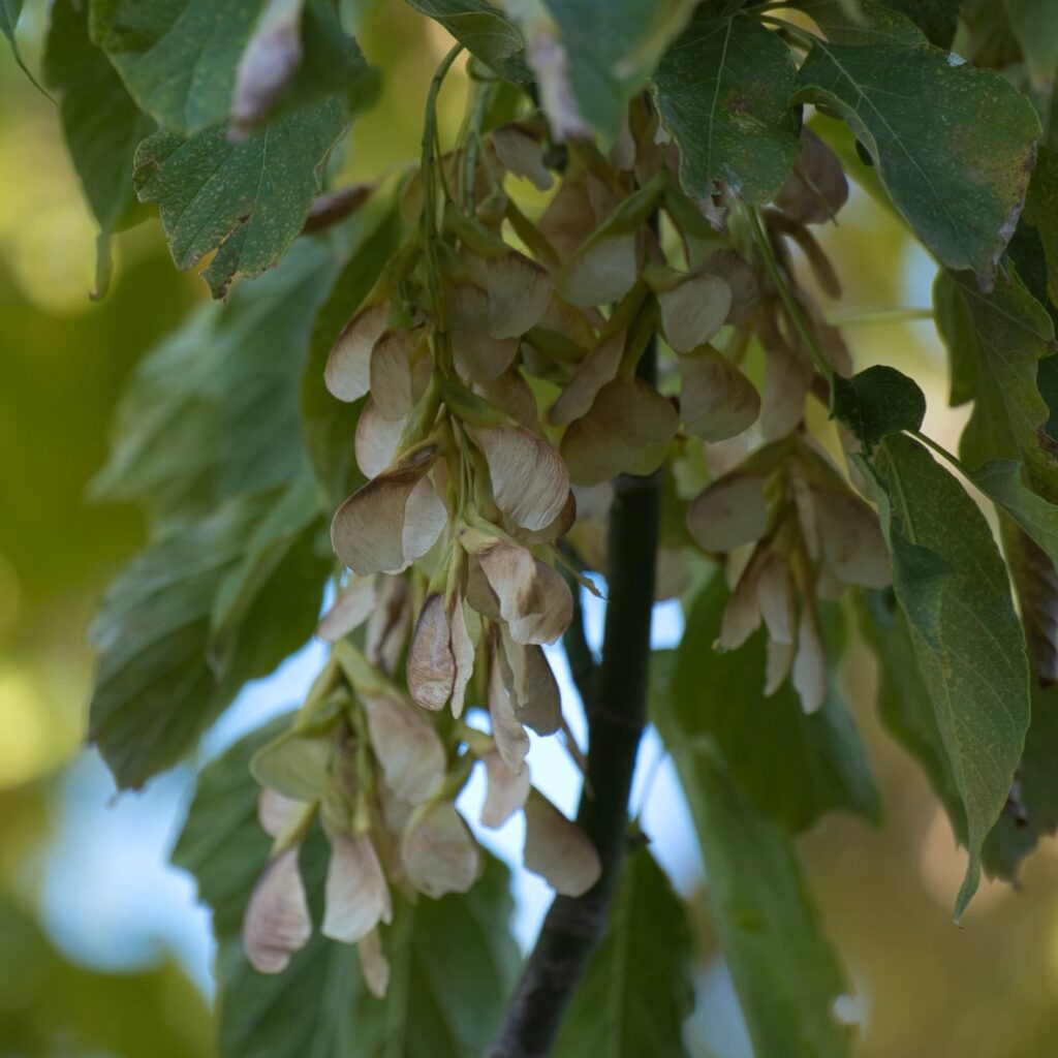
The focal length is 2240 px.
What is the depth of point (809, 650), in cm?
51.3
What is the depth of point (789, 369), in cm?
51.2
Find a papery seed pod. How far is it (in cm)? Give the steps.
Pixel: (391, 519)
Edges: (347, 565), (436, 449)
Span in the image = √((436 - 347)² + (565 - 449)²) = 146 px
Physical span ≈ 2.8 cm
Distance = focal length × physical span / span in the image = 2240 × 2.8 / 146 = 43.0 cm
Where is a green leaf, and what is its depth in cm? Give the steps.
Pixel: (960, 632)
Edges: (918, 442), (972, 895)
Span in the image = √((972 - 918)² + (895 - 442)²) = 456 px
Physical span ≈ 9.0 cm
Distance = focal length × physical span / span in the image = 2240 × 9.0 / 456 = 44.2 cm
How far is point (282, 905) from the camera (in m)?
0.514
